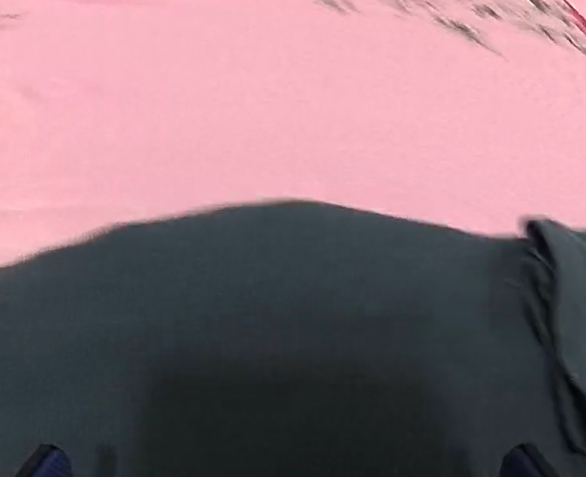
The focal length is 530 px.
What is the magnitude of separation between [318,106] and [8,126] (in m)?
0.174

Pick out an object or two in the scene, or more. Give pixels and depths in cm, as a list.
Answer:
- dark teal pants (248, 372): 15.7 cm
- pink bed sheet (248, 96): 29.0 cm

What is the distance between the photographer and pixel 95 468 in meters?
0.133

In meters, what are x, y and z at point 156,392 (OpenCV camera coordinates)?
(-0.042, 0.046, 0.150)

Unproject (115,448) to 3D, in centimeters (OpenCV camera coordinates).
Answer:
(-5.2, 6.0, 13.8)

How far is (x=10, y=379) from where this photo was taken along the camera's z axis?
149 millimetres

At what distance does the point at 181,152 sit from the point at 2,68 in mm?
160

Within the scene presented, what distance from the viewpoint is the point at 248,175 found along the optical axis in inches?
9.60

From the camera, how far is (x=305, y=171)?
0.250 meters

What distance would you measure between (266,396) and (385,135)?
17.4 centimetres

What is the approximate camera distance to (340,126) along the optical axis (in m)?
0.280

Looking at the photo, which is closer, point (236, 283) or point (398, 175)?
point (236, 283)

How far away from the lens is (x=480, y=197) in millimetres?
255

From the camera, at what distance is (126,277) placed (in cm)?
17.8

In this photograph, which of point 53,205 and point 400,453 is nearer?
point 400,453

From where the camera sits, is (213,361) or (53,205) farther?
(53,205)

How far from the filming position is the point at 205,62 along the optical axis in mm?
314

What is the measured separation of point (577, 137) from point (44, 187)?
32.7cm
